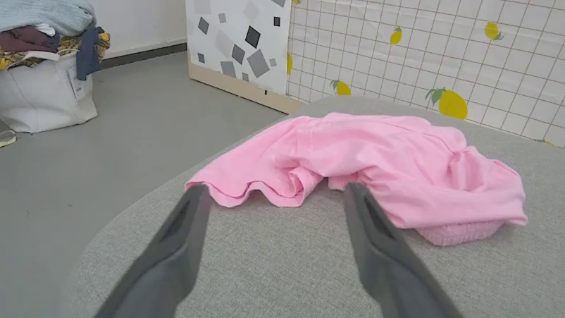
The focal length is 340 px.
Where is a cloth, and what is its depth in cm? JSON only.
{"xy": [7, 7], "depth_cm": 99.6}
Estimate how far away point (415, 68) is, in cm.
96.6
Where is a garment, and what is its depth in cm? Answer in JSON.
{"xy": [449, 194], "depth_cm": 26.1}
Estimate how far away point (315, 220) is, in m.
0.30
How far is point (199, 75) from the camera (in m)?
1.54
